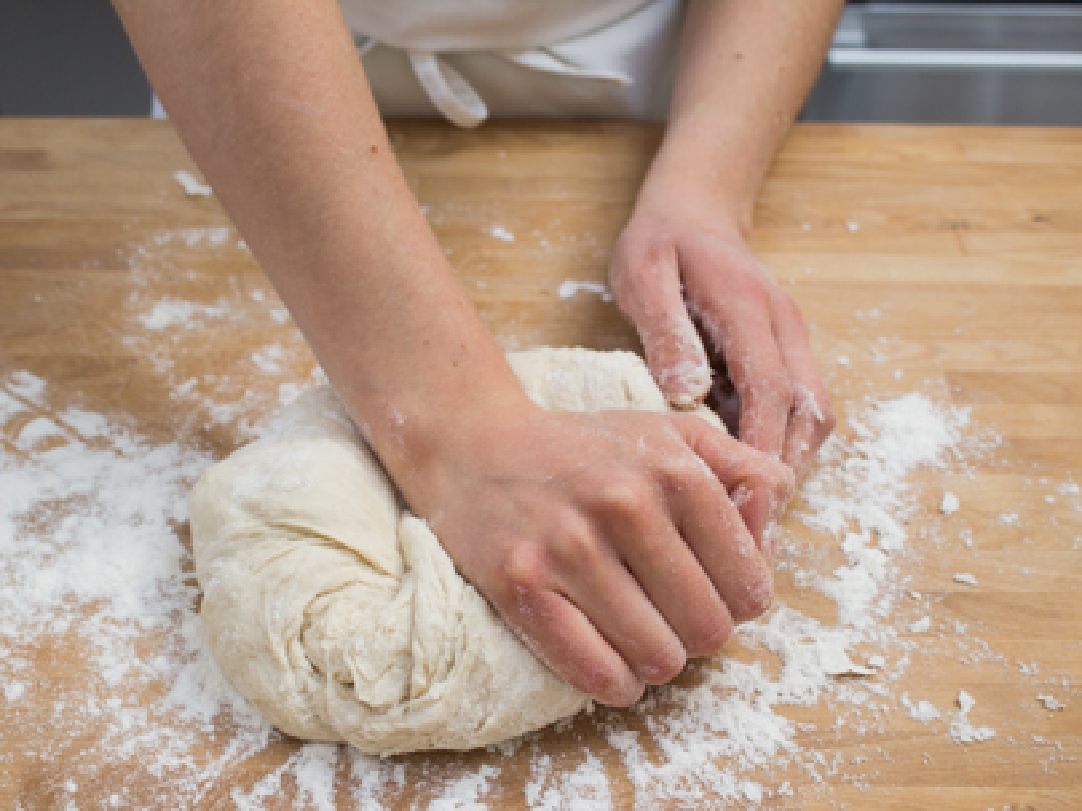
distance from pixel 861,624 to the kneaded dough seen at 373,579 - 228 mm
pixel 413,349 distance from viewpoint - 693 mm
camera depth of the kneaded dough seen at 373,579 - 685 mm
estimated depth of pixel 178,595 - 732 mm
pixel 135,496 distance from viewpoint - 774 mm
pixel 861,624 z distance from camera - 714 mm
